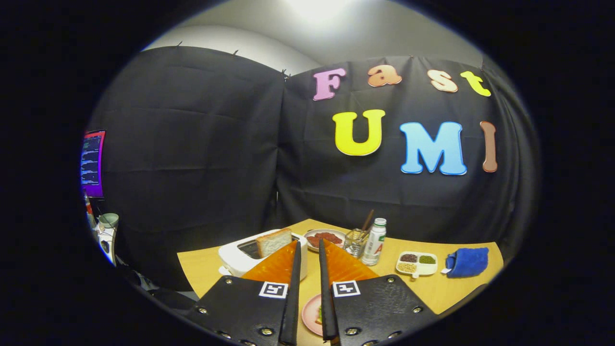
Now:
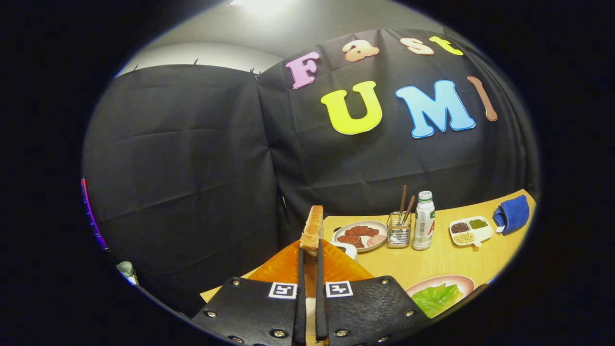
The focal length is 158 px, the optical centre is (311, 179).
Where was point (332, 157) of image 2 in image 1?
[327, 170]
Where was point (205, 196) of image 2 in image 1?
[210, 176]
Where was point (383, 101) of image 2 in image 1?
[386, 131]
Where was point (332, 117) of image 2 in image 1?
[337, 135]
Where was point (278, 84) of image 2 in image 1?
[302, 91]
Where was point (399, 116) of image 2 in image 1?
[396, 148]
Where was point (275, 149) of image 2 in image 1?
[282, 149]
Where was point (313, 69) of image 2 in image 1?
[336, 85]
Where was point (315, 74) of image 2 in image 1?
[336, 90]
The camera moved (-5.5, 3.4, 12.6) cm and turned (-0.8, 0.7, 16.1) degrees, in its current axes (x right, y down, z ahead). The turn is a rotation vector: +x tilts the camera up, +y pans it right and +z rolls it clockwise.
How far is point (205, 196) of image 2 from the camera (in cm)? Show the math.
Same point in image 1: (210, 176)
Lens distortion: too large to triangulate
Estimated depth ~ 67.1 cm
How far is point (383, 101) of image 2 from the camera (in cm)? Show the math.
Same point in image 1: (386, 131)
Lens distortion: too large to triangulate
Estimated depth ~ 66.3 cm
